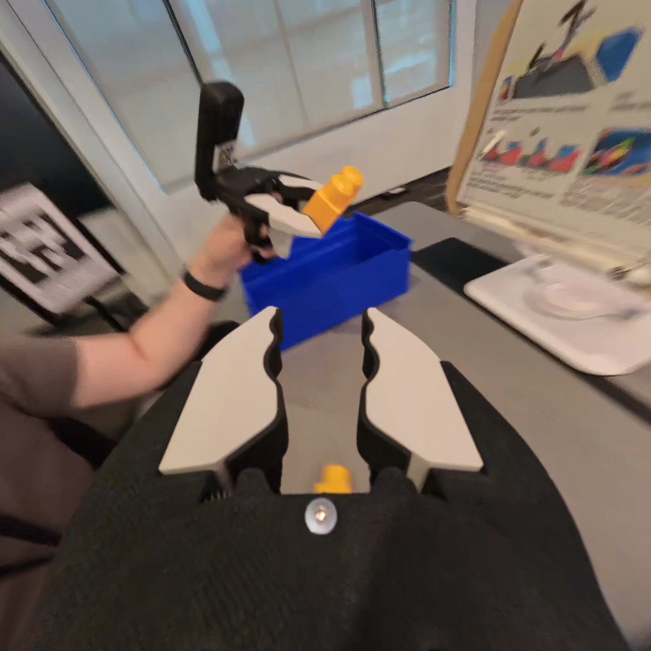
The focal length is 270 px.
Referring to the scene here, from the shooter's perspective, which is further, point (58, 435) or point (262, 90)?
point (262, 90)

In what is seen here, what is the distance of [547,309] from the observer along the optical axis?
0.378 m

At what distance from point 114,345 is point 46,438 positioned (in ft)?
0.455

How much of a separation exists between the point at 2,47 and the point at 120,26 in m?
0.749

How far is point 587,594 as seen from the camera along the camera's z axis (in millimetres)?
44

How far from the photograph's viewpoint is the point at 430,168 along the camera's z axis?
9.932ft

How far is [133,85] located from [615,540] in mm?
3191

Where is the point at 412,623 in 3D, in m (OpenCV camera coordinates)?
(0.012, 0.042, 0.039)

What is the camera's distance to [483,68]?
339 millimetres

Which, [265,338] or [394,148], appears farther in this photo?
[394,148]

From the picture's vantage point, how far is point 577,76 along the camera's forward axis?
9.81 inches

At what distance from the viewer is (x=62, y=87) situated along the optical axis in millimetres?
1849

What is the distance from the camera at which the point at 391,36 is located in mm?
2379

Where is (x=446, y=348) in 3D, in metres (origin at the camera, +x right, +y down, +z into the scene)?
(0.171, 0.032, 0.387)

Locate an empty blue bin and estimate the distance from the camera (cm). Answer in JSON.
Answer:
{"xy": [331, 278], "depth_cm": 41.5}

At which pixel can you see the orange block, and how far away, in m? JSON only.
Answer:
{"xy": [333, 199], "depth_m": 0.267}

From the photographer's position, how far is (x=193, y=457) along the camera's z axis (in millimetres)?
64

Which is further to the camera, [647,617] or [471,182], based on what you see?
[471,182]

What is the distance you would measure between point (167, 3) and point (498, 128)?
9.422 feet
